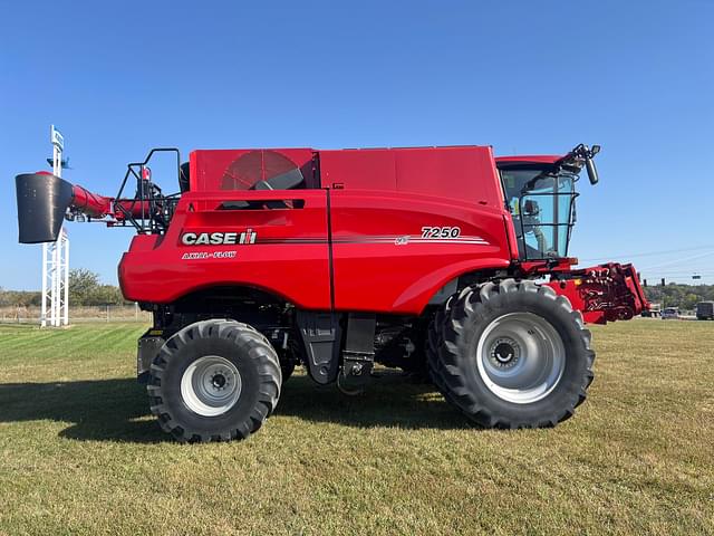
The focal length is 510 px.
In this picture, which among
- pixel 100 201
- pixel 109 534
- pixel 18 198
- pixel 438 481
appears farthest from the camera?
pixel 100 201

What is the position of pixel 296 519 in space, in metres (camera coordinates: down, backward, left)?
(1.57, -3.16, 0.38)

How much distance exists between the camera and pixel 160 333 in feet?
18.5

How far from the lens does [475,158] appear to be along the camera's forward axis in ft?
18.5

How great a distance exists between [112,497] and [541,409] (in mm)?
3868

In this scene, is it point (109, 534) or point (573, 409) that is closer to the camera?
point (109, 534)

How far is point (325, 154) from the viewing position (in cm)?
573

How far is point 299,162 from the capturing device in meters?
5.90

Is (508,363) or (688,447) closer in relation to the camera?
(688,447)

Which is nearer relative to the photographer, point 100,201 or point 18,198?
point 18,198

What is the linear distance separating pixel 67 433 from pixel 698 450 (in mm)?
5887

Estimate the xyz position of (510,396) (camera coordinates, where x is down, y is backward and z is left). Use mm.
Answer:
(1332, -5234, -1586)

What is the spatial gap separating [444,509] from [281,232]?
3.09 metres

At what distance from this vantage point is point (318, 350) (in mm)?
5418

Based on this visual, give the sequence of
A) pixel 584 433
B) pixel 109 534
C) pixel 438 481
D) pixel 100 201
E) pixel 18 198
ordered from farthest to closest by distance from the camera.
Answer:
pixel 100 201 → pixel 18 198 → pixel 584 433 → pixel 438 481 → pixel 109 534

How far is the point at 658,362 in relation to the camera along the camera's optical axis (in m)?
9.57

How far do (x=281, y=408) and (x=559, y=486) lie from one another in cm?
353

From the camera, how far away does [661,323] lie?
2731 cm

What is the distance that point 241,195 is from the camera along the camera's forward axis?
532cm

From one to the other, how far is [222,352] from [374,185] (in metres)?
2.39

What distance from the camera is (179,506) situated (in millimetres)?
3381

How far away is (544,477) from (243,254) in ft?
11.1

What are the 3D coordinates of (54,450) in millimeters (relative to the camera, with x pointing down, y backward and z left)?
(1667, -4625, 2767)
